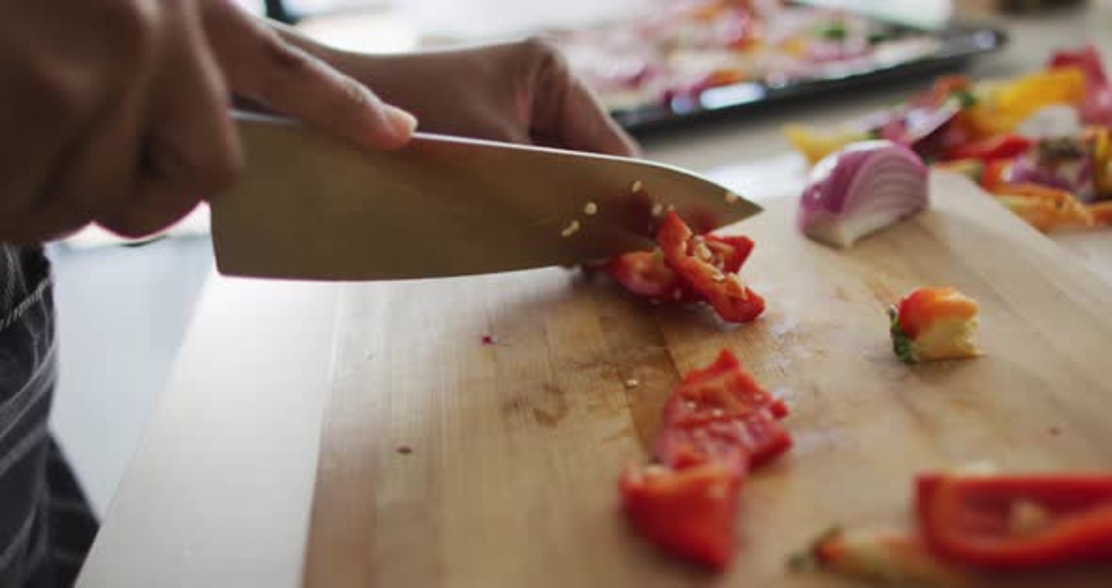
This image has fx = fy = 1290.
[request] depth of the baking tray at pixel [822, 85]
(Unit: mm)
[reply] 749 mm
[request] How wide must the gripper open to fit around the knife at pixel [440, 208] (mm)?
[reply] 51 mm
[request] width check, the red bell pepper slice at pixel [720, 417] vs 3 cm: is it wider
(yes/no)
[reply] Yes
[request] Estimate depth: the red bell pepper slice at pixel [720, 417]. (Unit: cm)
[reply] 42.4 cm
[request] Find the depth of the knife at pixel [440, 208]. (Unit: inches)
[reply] 18.5 in
